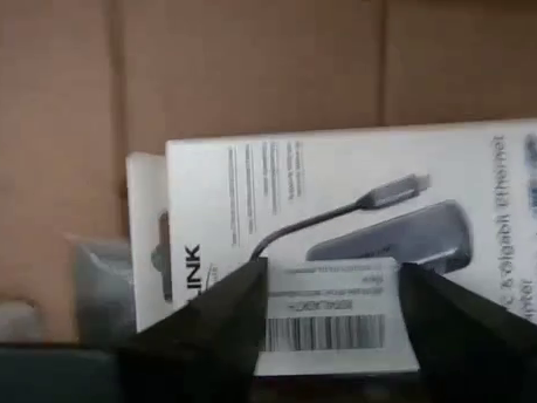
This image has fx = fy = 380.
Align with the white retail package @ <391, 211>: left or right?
right
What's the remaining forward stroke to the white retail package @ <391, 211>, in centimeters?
0.9 cm
